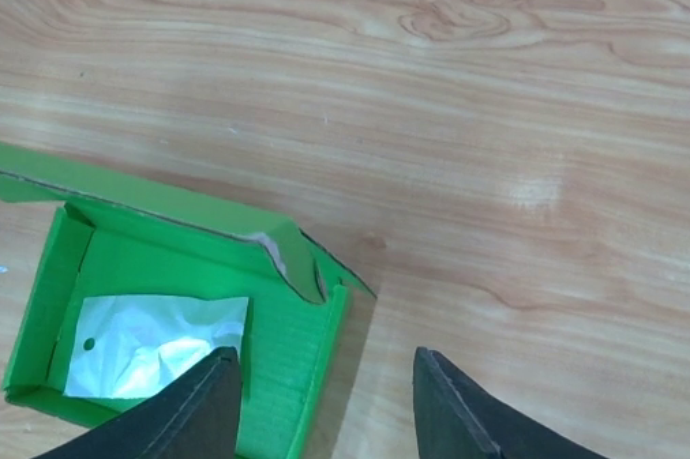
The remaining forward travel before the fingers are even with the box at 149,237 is 4 in.
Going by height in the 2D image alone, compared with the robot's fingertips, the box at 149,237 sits higher.
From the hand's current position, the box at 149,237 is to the left.
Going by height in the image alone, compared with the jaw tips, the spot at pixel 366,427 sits lower.
